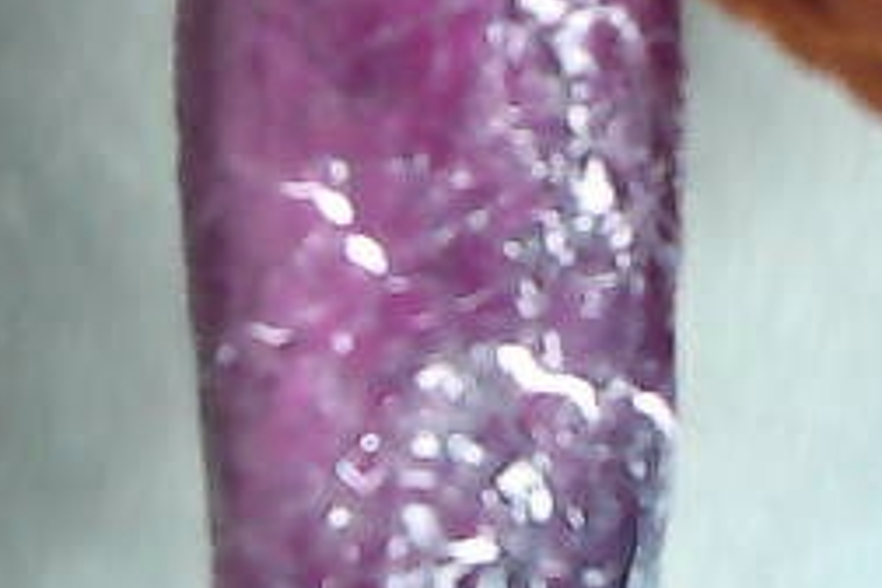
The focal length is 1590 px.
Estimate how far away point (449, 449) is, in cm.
8.9
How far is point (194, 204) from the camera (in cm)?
9.4
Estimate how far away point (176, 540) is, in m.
0.267
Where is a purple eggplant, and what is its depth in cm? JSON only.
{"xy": [428, 61], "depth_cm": 8.8}
